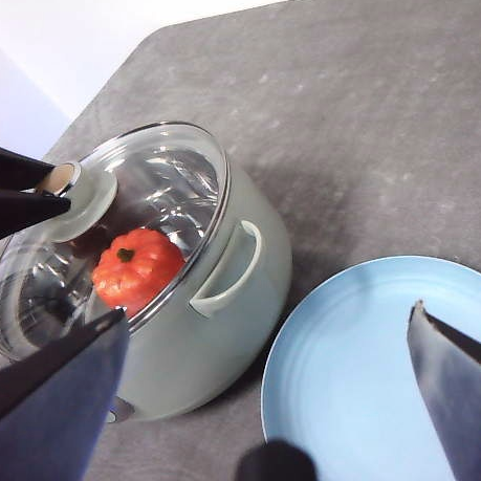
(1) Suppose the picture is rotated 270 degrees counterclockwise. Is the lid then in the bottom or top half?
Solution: Top
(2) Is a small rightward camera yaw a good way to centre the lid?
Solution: No
